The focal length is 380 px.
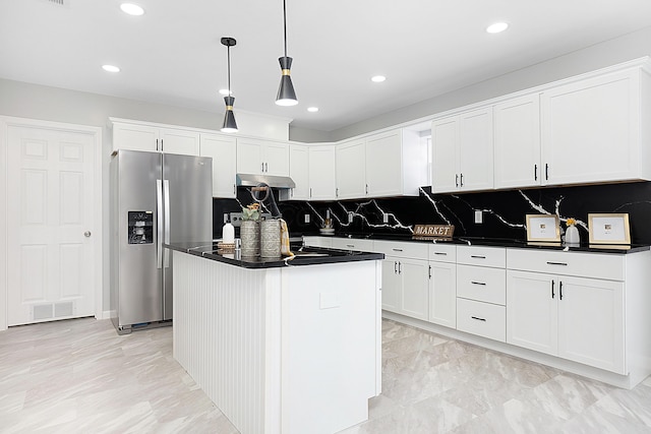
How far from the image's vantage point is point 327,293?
6.67 feet

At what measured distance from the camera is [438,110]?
4504 millimetres

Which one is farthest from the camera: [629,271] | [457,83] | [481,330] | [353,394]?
[457,83]

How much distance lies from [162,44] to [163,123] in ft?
5.60

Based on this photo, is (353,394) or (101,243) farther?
(101,243)

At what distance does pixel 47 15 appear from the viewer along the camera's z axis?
2775 mm

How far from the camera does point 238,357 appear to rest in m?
2.08

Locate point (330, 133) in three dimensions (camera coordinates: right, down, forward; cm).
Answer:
(8, -142, 642)

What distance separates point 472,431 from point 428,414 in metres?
0.26

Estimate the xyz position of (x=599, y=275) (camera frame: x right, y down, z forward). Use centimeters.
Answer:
(191, 41, 263)

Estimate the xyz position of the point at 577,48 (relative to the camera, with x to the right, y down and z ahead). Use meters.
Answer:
(2.18, -1.46, 3.26)

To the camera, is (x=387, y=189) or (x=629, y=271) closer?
(x=629, y=271)

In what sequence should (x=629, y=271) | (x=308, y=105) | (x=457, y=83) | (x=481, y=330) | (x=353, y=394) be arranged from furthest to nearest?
1. (x=308, y=105)
2. (x=457, y=83)
3. (x=481, y=330)
4. (x=629, y=271)
5. (x=353, y=394)

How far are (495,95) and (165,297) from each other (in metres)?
4.13

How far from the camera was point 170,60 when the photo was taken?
3.51 metres

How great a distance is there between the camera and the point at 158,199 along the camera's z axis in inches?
161

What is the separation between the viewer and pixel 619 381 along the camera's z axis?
8.48 feet

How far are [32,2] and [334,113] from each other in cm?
346

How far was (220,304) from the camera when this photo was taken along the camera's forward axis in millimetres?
2309

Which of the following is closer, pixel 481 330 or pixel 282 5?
pixel 282 5

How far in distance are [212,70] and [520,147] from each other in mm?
3012

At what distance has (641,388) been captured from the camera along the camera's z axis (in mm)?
2566

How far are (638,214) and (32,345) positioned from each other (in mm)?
5331
